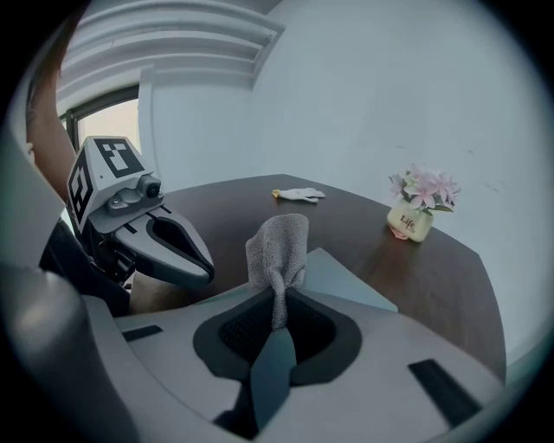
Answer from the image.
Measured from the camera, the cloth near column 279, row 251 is 12.4 centimetres away.
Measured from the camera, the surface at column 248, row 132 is 118.6 centimetres away.
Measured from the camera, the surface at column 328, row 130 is 60.9 centimetres away.
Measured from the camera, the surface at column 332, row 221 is 35.1 centimetres away.
